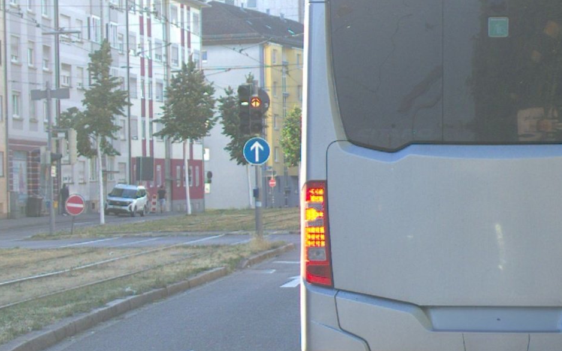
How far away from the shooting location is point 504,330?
12872 millimetres

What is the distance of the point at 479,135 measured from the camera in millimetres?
12883

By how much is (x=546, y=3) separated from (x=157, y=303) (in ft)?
44.3

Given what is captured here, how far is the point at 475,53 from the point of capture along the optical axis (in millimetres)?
12894

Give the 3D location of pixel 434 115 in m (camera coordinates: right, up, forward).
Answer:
(0.97, 0.38, 12.91)

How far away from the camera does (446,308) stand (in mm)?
12895

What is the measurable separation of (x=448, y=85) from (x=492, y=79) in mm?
290

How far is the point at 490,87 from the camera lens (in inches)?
507

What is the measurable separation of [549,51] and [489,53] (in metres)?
0.37

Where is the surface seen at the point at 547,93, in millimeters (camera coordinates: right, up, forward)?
(1666, 512, 12838)

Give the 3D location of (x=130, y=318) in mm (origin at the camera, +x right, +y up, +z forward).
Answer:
(-1727, -1627, 23562)

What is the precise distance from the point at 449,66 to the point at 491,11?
43 cm

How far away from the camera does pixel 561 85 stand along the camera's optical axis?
12864 millimetres

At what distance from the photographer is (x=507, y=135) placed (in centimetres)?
1286

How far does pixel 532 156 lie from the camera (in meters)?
12.8

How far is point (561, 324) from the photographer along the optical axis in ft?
42.2
